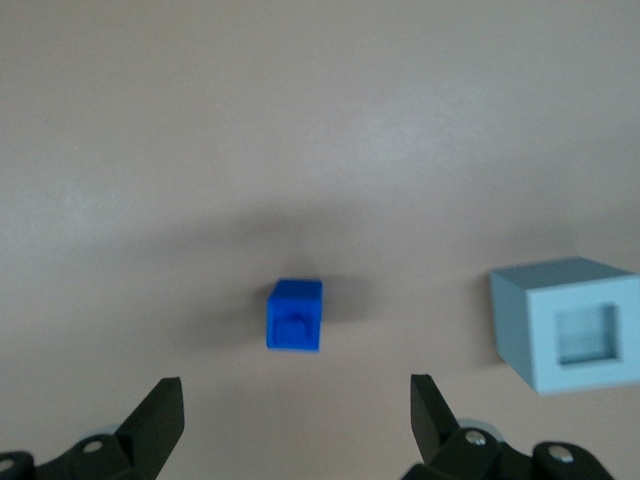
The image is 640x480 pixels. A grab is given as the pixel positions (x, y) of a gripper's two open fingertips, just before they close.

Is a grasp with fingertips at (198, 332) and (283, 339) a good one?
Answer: No

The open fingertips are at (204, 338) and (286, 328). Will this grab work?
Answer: No

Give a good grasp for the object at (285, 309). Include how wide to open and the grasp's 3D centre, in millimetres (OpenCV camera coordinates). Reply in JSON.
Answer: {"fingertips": [[258, 315], [332, 318]], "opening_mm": 67, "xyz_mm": [-26, 69, 347]}

